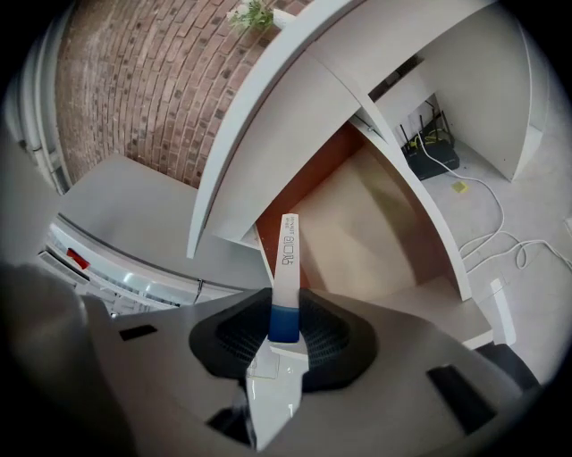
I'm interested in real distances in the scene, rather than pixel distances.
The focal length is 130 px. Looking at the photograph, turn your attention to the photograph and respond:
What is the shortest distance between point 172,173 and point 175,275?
644 millimetres

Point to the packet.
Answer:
(287,259)

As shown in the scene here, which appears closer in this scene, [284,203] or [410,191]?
[410,191]

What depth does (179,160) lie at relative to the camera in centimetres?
61.6

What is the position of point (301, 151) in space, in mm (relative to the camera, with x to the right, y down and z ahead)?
(17, -81, 138)

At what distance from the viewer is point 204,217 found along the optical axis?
0.14m

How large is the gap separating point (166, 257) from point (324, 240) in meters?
0.57

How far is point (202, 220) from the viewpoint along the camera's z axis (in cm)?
14.1

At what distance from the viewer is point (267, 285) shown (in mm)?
644

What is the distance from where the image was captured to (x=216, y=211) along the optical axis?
0.651ft

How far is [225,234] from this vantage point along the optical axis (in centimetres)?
25.7

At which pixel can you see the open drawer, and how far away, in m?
(375, 223), 0.217 m

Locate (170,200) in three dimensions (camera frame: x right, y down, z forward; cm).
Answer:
(-58.2, -12.3, 55.6)

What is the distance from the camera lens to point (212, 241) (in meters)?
0.59

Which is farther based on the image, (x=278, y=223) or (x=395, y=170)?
(x=278, y=223)

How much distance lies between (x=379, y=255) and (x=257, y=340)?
230mm

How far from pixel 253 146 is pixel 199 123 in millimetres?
670

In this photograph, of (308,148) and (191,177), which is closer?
(308,148)

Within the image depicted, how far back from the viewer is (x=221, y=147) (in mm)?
86
